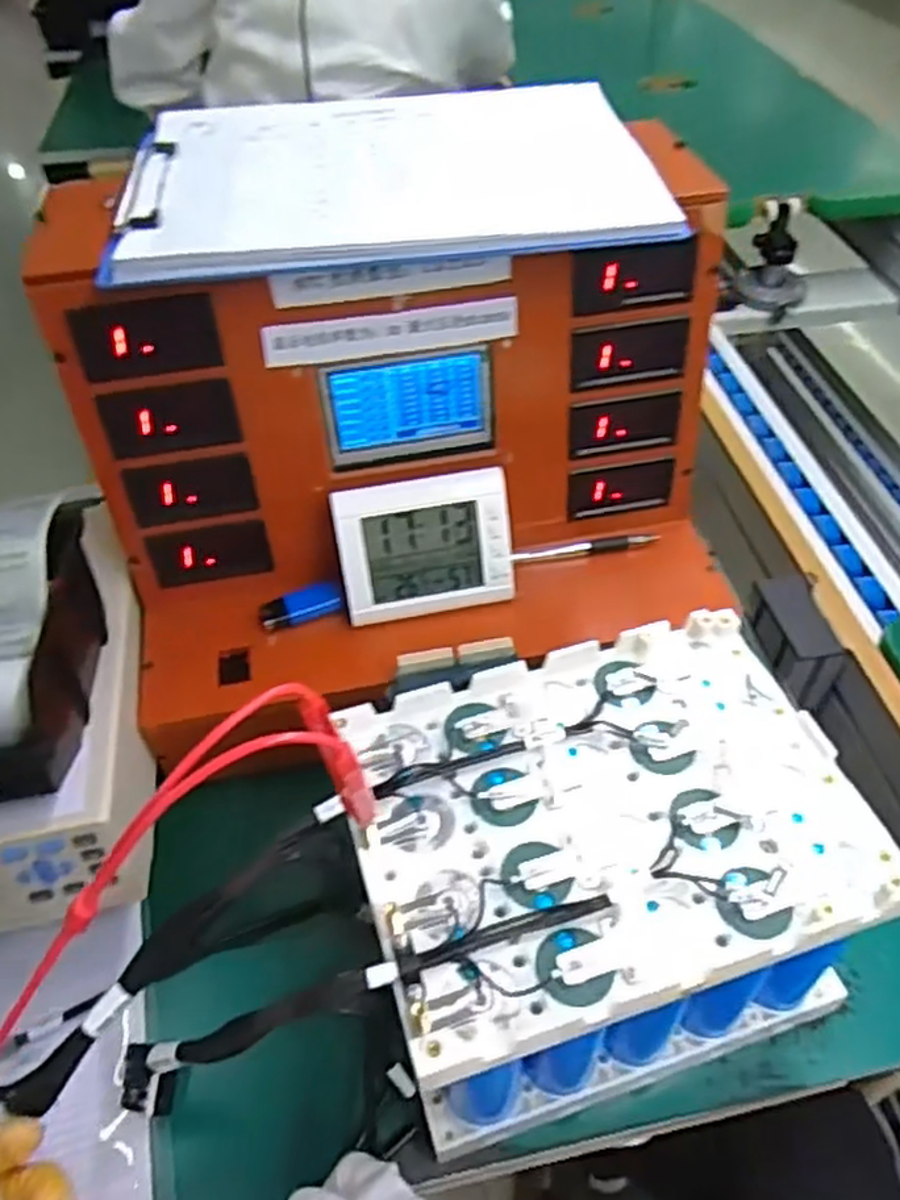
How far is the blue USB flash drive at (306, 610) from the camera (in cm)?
57.5
